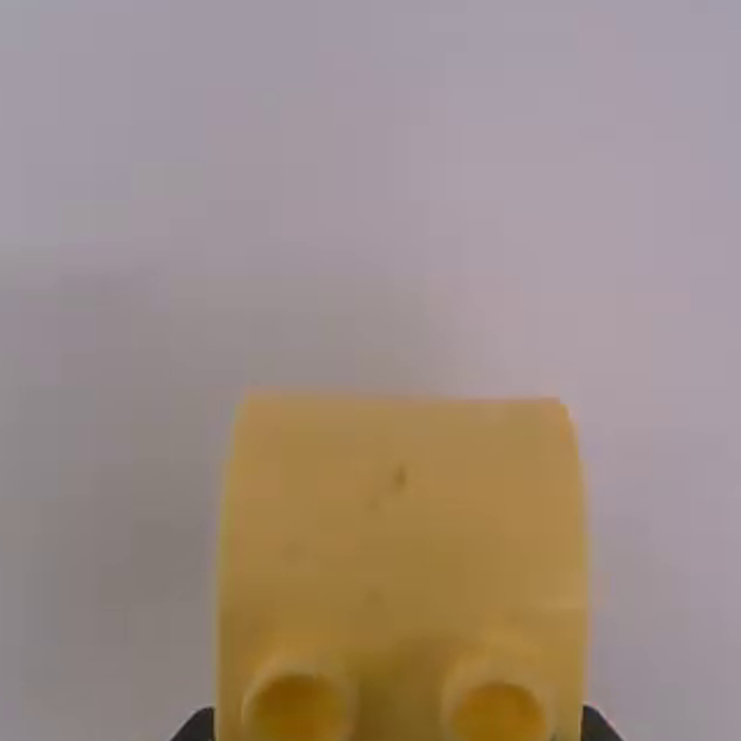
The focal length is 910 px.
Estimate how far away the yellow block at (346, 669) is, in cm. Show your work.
Physical size ~ 3.1 cm
Opposite edges: (217, 666), (581, 675)
Size in pixels = sqrt((581 - 217)**2 + (675 - 666)**2) = 364 px
Depth = focal length * physical size / size in pixels = 910 * 3.1 / 364 = 7.8 cm
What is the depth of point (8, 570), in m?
0.140
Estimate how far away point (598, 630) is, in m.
0.145
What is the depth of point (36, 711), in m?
0.142
